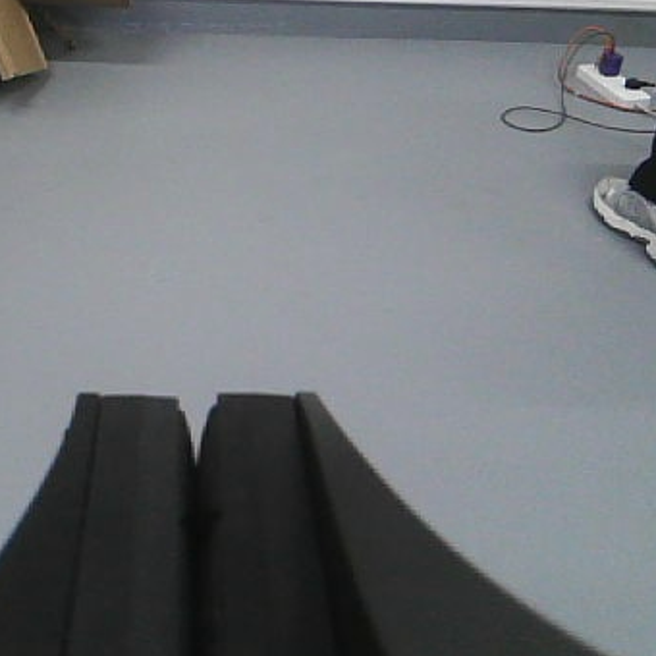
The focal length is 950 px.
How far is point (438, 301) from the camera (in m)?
1.672
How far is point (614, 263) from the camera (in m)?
1.786
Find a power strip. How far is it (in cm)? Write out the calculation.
Position in the image: (610, 87)
Edges: (576, 74), (651, 102)
Size in pixels = √((651 - 576)² + (102 - 74)²) = 80 px
Physical size ≈ 19.1 cm
Depth = focal length × physical size / size in pixels = 950 × 19.1 / 80 = 226.8 cm
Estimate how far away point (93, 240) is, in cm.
181.2
